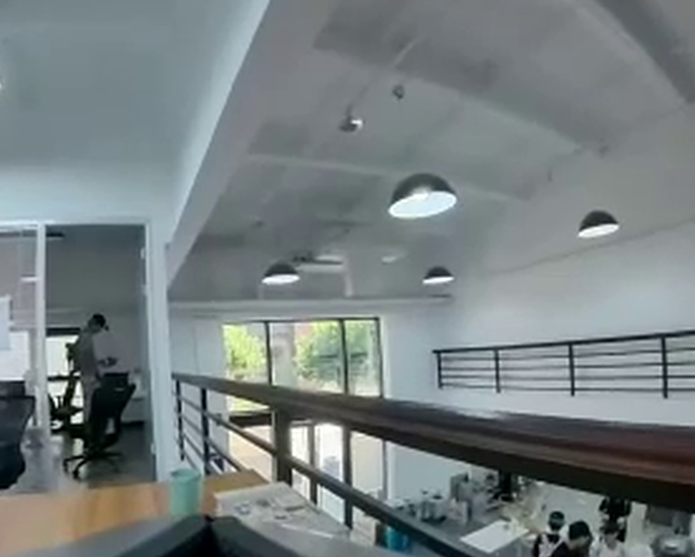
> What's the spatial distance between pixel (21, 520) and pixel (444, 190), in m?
2.953
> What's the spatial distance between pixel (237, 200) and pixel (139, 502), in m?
4.921
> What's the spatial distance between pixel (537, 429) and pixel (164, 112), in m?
3.677
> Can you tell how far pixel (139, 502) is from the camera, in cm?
68.1
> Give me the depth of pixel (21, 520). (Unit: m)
0.491
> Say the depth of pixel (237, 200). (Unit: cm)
520.1
